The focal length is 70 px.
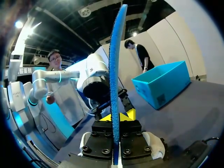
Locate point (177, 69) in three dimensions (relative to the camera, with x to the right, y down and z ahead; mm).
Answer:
(303, -82, 273)

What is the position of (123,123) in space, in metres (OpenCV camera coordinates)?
(0.007, 0.045, 0.082)

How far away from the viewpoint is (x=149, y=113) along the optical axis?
1.025 feet

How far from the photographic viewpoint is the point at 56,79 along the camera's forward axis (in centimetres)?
48.0

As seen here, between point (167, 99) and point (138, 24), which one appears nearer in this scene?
point (167, 99)

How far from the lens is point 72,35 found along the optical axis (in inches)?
108.72

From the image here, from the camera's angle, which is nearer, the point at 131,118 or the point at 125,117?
the point at 125,117

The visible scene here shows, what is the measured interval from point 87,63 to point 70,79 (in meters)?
0.497

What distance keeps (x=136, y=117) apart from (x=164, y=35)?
7.169 feet

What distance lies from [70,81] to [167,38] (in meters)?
2.319

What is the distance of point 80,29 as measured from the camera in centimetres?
277.1

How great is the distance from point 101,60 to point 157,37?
7.103 feet

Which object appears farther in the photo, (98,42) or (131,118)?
(98,42)

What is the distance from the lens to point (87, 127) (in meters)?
0.457

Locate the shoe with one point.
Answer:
[156, 145]

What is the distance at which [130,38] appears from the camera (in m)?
1.801

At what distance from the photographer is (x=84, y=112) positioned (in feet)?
2.596

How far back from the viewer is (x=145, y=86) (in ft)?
1.050
